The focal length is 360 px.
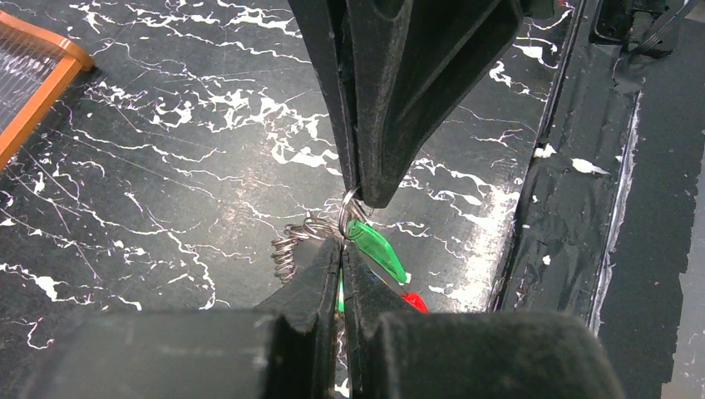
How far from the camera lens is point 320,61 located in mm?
103

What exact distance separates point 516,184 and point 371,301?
25.9 centimetres

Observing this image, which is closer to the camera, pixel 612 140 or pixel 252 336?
pixel 252 336

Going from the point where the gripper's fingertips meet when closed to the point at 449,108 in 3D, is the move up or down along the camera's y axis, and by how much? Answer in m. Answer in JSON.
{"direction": "up", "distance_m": 0.051}

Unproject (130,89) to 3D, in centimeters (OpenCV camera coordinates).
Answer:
(-22.2, -11.7, 36.5)

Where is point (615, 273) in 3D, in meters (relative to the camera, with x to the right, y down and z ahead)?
(0.205, 0.054, 0.270)

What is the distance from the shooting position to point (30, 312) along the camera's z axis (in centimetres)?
30.0

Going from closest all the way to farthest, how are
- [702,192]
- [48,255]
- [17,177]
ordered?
[702,192] < [48,255] < [17,177]

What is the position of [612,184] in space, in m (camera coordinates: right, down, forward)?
(0.220, -0.016, 0.294)

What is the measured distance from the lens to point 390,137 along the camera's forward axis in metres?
0.117

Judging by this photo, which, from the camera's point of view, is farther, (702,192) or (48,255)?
(48,255)

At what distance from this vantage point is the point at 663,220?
0.279 metres

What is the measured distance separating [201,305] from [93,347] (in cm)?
28.5

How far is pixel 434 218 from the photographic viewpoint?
29.7cm

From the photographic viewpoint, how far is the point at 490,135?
0.316 metres

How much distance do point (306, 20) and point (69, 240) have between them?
33.4 centimetres

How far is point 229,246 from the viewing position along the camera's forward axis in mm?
304

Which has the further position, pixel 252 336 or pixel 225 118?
pixel 225 118

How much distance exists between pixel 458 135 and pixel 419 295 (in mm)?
144

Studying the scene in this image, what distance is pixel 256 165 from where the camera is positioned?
325 millimetres

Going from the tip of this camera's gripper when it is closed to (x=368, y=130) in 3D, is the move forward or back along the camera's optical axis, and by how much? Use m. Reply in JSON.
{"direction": "back", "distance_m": 0.042}

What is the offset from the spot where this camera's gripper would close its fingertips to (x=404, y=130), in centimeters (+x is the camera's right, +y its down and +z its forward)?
(2.2, -4.2, -2.8)

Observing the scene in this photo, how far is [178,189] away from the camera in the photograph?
32.4 cm

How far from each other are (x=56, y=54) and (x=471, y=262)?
441 millimetres

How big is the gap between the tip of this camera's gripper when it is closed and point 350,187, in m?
0.028

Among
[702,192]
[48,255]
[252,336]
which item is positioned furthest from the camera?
[48,255]
